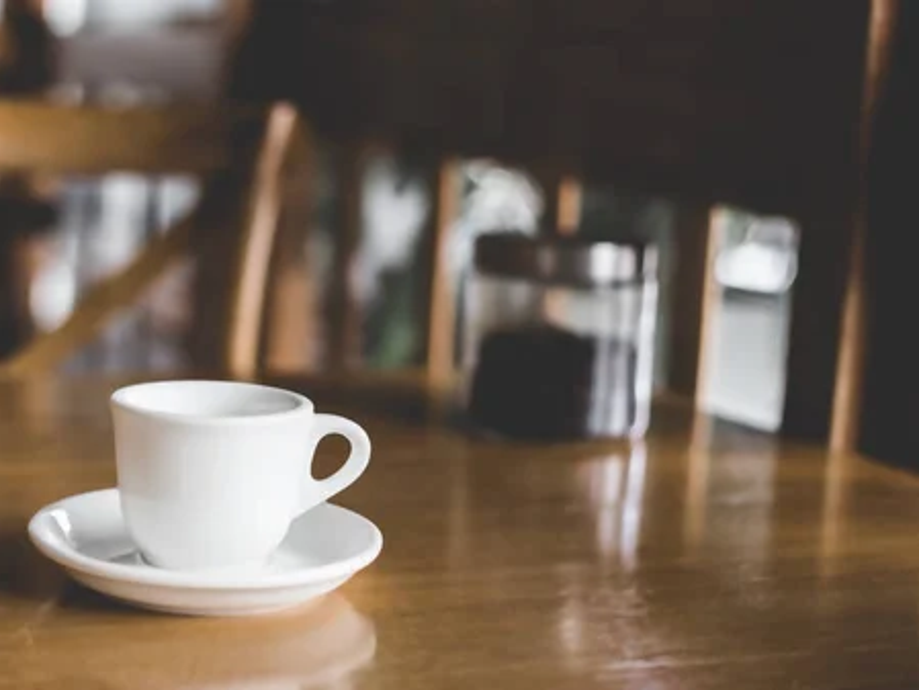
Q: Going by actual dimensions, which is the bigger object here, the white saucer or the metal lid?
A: The white saucer.
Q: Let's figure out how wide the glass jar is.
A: Roughly 107 mm.
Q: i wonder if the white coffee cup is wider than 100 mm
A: No.
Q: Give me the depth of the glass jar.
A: Roughly 1240 mm.
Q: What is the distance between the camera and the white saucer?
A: Roughly 902 mm.
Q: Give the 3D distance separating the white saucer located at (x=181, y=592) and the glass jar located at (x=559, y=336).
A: Roughly 397 mm.
